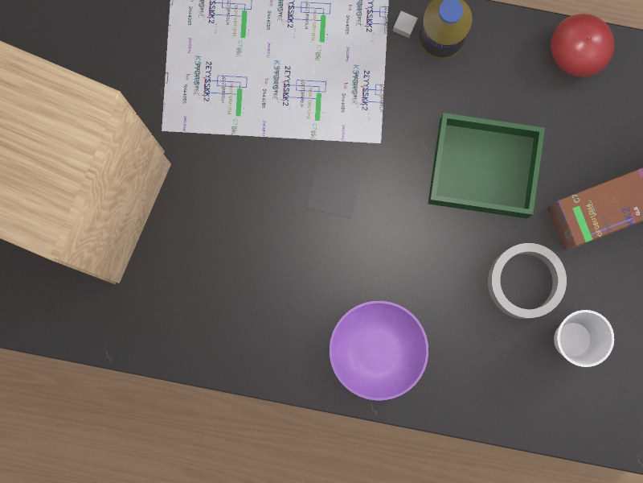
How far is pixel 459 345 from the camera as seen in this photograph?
6.772 ft

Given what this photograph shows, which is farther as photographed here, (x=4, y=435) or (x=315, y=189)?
(x=4, y=435)

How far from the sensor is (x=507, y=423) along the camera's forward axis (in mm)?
2056

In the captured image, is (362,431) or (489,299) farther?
(362,431)

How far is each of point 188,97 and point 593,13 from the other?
111.0 cm

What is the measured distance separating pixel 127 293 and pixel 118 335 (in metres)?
0.057

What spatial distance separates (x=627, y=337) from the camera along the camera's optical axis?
6.775 ft

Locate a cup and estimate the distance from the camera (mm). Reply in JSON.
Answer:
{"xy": [584, 338], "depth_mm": 2061}

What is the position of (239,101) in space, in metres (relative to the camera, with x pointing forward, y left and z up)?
(2.090, 0.111, 0.190)

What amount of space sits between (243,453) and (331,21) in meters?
1.039

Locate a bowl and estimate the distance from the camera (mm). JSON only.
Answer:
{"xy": [378, 350], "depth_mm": 2060}

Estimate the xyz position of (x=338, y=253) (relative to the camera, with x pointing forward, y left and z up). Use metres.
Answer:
(2.074, -0.023, -0.017)

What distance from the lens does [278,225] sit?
2.077m

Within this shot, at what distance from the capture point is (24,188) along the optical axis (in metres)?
1.596

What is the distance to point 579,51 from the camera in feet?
6.629

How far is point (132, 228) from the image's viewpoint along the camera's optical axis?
1.983 m

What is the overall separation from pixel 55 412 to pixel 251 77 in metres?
1.022

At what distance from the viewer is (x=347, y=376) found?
204.3 centimetres
